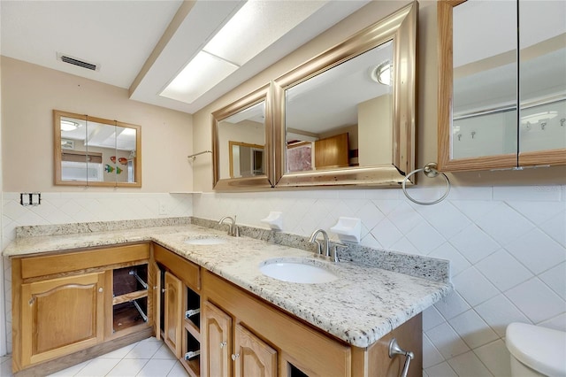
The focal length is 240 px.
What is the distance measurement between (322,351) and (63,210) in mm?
2336

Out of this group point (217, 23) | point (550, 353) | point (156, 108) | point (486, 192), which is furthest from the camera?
point (156, 108)

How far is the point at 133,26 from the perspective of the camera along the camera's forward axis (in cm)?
150

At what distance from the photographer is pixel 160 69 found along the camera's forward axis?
1.78 meters

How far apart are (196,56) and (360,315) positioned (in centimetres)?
180

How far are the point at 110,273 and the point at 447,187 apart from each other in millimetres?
2176

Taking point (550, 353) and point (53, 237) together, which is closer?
point (550, 353)

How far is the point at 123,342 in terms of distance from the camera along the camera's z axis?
1842 mm

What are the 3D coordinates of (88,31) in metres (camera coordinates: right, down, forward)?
(-1.24, -1.00, 1.52)

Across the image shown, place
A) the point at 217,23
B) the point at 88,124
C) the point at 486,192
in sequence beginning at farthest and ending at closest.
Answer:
the point at 88,124 > the point at 217,23 > the point at 486,192

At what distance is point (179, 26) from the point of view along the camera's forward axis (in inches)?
52.4

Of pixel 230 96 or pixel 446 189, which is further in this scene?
pixel 230 96

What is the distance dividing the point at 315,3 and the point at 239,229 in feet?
5.09

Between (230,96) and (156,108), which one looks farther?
(156,108)

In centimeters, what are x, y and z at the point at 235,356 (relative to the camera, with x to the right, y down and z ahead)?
(-21, 74, 105)

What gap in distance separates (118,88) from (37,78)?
1.78 ft

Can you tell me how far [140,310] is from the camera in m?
2.02

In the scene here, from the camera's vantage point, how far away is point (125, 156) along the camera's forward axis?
2271mm

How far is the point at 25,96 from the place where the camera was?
6.05 feet

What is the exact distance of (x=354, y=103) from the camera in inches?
47.5

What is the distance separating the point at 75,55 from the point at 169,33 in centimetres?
89

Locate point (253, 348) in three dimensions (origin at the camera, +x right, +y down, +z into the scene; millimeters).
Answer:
(-117, 630, 944)

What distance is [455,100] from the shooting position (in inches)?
33.7
